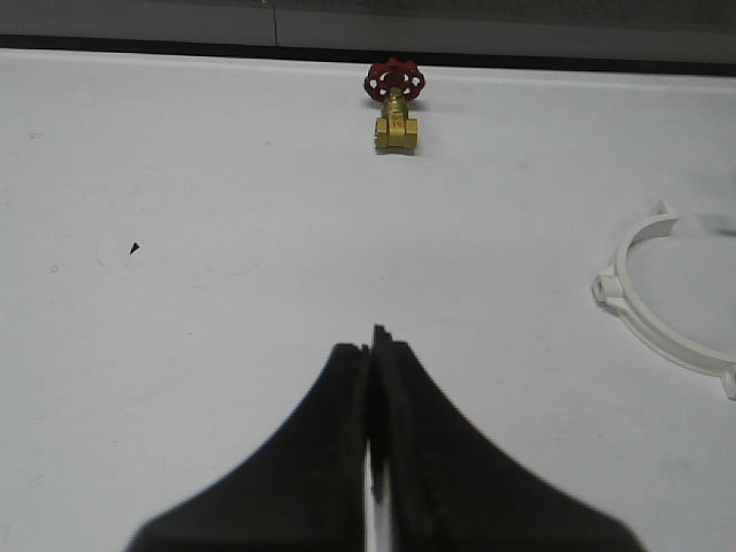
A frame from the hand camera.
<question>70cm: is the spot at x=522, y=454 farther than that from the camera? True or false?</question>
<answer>false</answer>
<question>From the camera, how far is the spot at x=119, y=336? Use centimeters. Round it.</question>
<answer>approximately 35cm</answer>
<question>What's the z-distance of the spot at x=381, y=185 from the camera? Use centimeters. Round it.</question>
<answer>approximately 45cm</answer>
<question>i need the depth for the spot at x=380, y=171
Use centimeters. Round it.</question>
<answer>approximately 46cm</answer>
